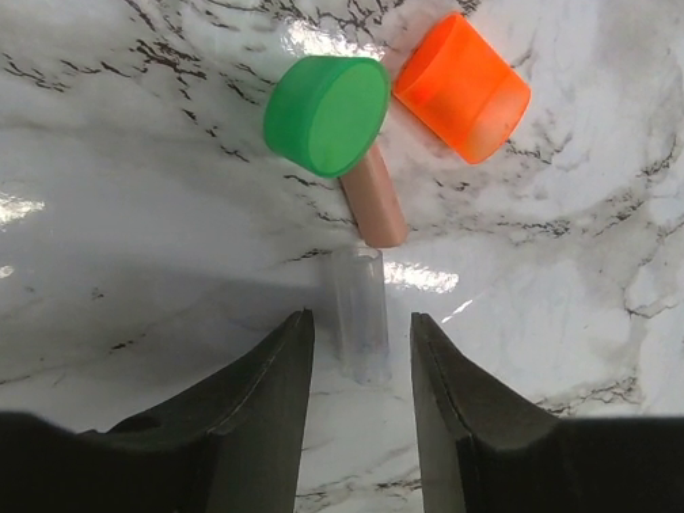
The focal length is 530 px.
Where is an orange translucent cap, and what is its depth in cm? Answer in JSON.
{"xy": [456, 83], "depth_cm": 13.3}
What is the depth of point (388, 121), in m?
0.14
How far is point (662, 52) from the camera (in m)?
0.18
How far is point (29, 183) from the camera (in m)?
0.11
